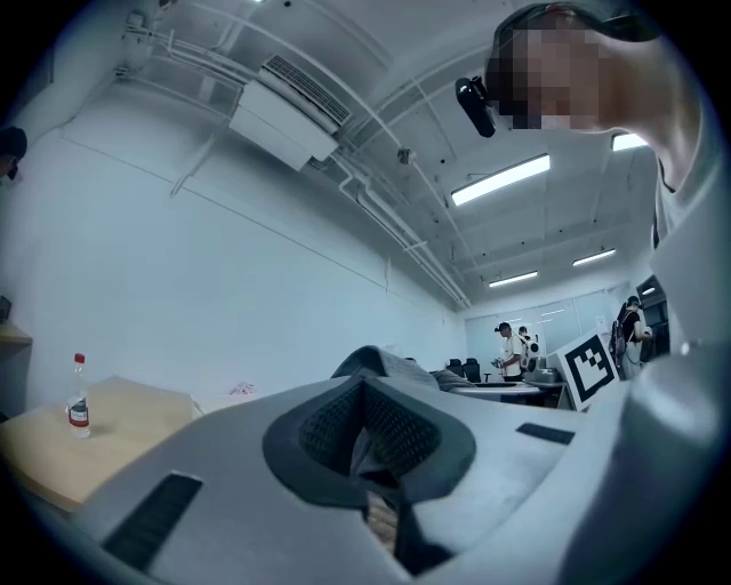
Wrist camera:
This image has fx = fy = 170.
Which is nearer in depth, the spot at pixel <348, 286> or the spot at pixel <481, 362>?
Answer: Looks like the spot at pixel <348, 286>.
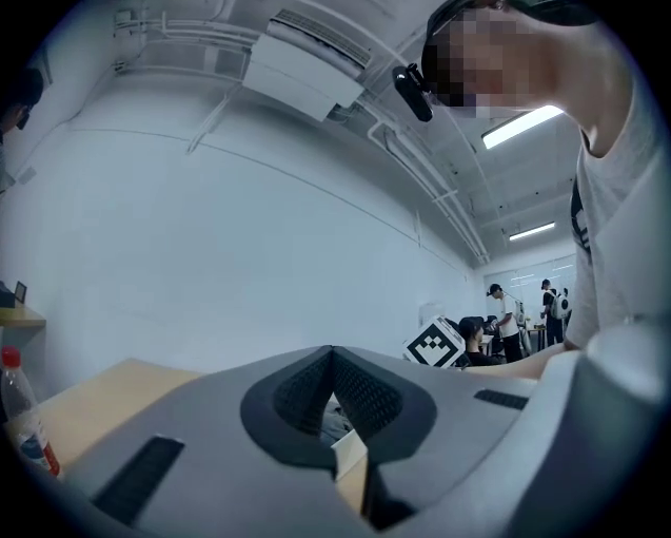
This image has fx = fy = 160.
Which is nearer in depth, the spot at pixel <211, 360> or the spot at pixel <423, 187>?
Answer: Looks like the spot at pixel <211, 360>.
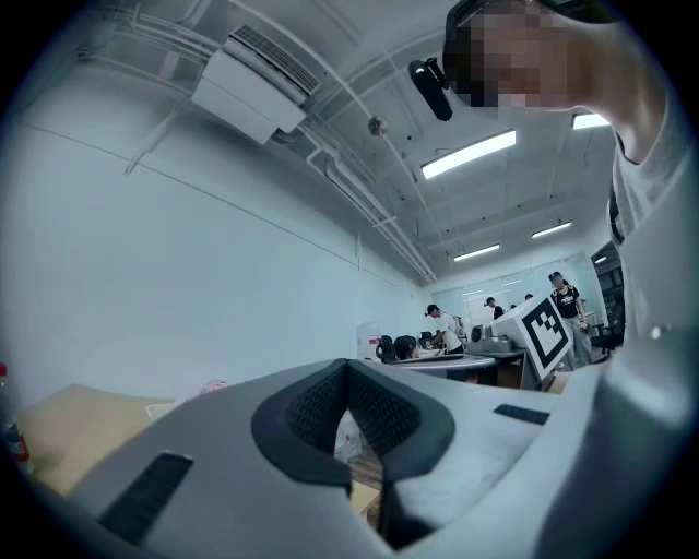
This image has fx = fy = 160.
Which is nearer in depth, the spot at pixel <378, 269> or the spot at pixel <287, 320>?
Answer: Looks like the spot at pixel <287, 320>.
